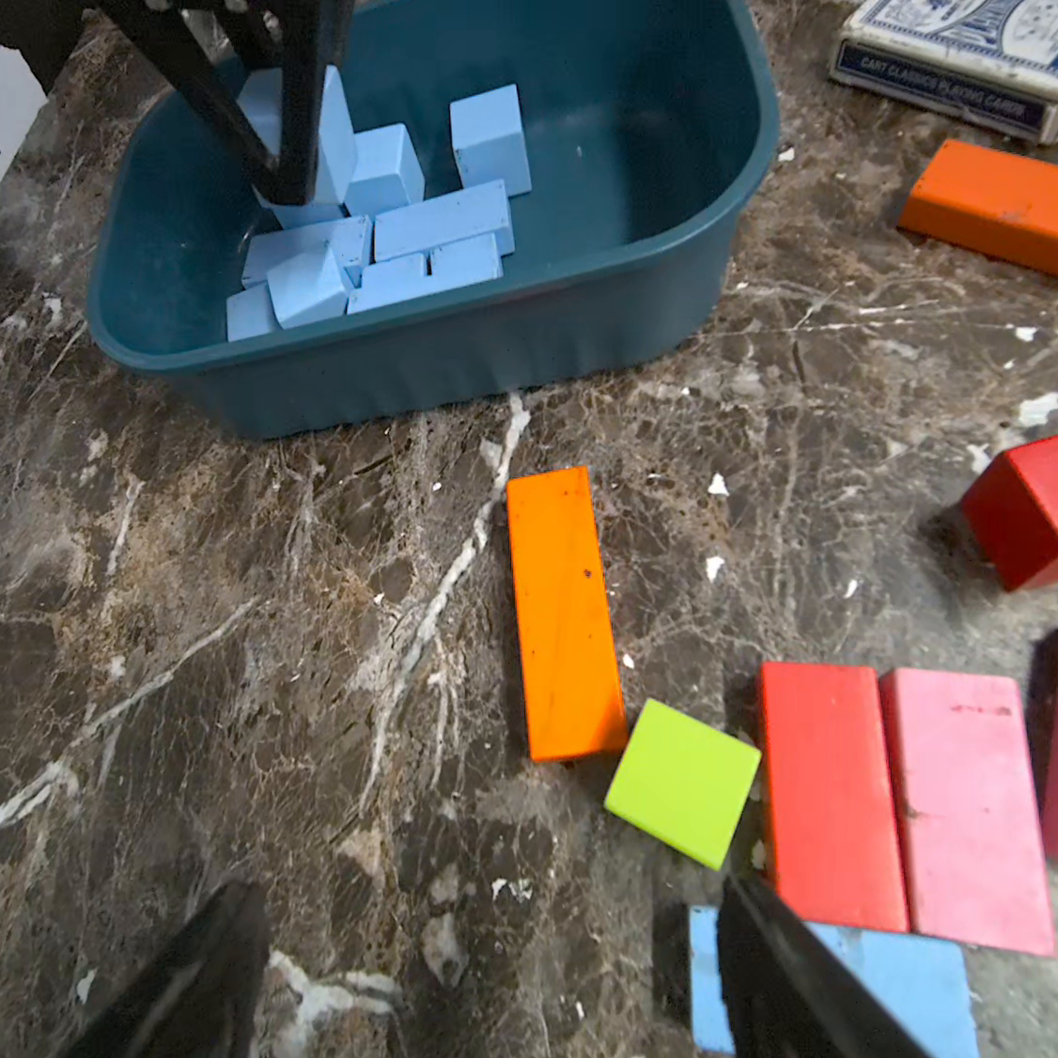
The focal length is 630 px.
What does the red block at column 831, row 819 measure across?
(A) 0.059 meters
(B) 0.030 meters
B
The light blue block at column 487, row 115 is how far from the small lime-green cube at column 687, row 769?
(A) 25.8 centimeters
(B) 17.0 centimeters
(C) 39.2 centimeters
A
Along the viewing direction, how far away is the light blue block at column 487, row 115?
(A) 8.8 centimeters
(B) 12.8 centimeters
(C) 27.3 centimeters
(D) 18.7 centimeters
C
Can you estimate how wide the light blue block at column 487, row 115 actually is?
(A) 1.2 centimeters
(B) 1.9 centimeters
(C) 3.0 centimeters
C
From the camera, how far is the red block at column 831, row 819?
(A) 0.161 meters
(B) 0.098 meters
A
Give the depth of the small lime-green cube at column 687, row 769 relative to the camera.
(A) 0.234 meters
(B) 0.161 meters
B
